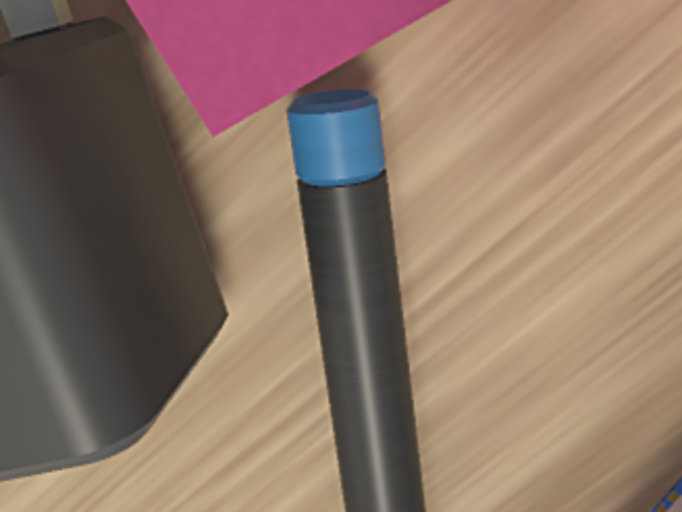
What's the distance between the marker near (366, 373) and the surface at (491, 433)? Answer in cm. Answer in a sentence.
The marker near (366, 373) and the surface at (491, 433) sit about 2.5 centimeters from each other.
What's the distance between the surface at (248, 311) and the surface at (346, 452)? Answer in cm. Answer in a sentence.
The surface at (248, 311) and the surface at (346, 452) sit about 2.5 centimeters from each other.
What's the distance between the surface at (63, 300) and the surface at (556, 82)? Answer in cm. Answer in a sentence.
The surface at (63, 300) and the surface at (556, 82) sit about 6.7 centimeters from each other.
Depth reading at the marker near (366, 373)? Answer in cm. Answer in a sentence.
The distance from the camera to the marker near (366, 373) is 15.1 centimeters.
is the camera less than 5.7 centimeters away from the surface at (63, 300)
Nope.
How far does the surface at (346, 452) lie from the point of view of this shot? Answer in cm. Answer in a sentence.
The depth of the surface at (346, 452) is 15.7 centimeters.
